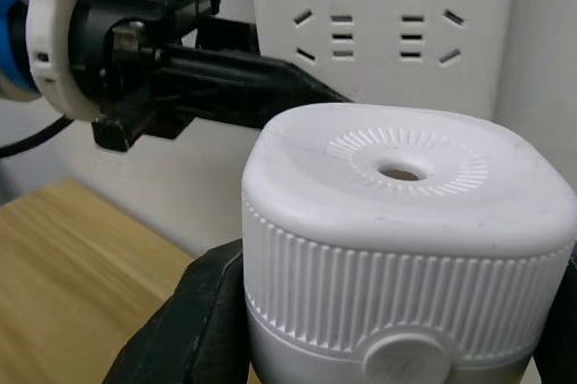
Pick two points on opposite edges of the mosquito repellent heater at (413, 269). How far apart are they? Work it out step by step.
Physical size ≈ 5.1 cm
Edges: (243, 254), (560, 282)
Apparent size = √((560 - 243)² + (282 - 254)²) = 318 px
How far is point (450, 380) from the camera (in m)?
0.071
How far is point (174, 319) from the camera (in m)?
0.066
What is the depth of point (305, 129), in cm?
9.4
